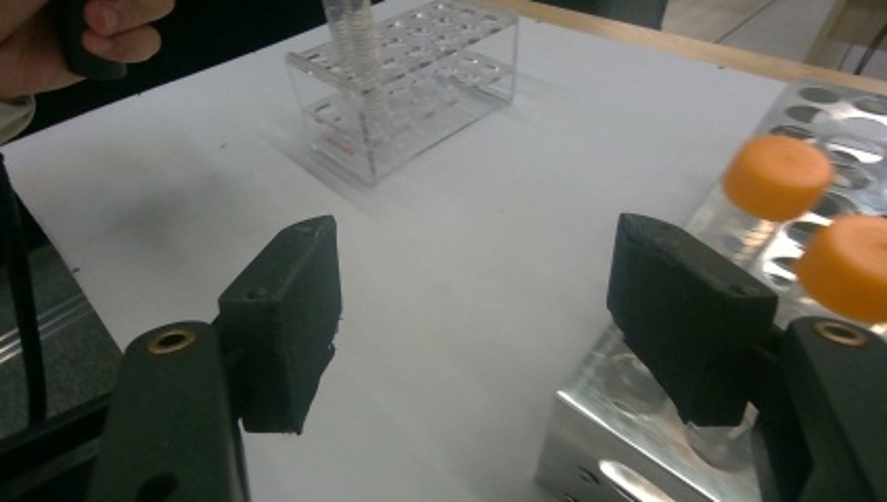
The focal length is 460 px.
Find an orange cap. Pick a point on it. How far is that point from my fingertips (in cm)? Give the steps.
Where the fingertips would meet: pixel (479, 277), depth ≈ 11.2 cm
Orange cap: pixel (781, 172), depth ≈ 10.7 cm
Ahead = object depth − fingertip depth = 10.7 − 11.2 = -0.5 cm
Right of the fingertips ≈ 7.1 cm
Down from the fingertips ≈ -2.5 cm
Distance = √(ahead² + right² + down²) = √((-0.5)² + 7.1² + (-2.5)²) = 7.5 cm
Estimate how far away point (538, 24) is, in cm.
50.8
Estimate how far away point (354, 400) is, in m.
0.210
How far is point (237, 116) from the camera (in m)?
0.400
